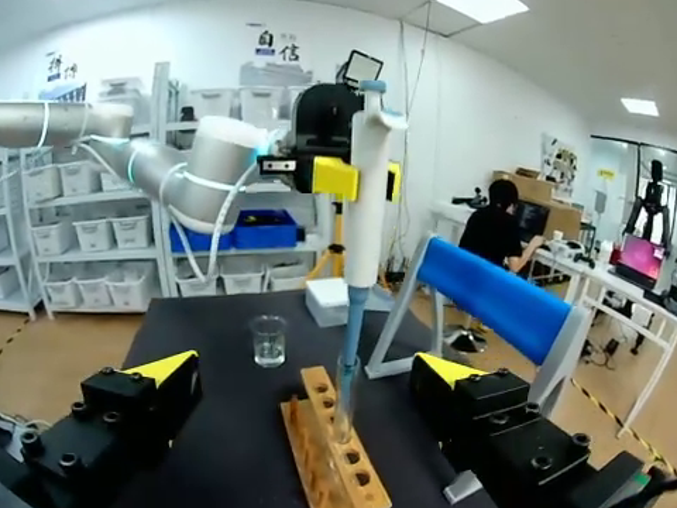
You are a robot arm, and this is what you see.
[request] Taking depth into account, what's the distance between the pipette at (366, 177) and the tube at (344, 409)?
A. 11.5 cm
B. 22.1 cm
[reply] B. 22.1 cm
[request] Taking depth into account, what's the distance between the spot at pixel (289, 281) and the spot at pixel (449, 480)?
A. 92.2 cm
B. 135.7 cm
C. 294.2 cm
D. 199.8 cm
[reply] D. 199.8 cm
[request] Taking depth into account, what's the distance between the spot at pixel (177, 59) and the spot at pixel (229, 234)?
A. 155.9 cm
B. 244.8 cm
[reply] A. 155.9 cm
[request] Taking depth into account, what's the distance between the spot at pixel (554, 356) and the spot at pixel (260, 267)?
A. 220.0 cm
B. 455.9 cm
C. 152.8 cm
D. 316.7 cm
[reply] A. 220.0 cm
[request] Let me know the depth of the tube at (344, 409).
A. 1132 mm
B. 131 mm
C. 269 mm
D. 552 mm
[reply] C. 269 mm
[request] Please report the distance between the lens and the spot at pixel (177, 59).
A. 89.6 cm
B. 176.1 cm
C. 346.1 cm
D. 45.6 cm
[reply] B. 176.1 cm
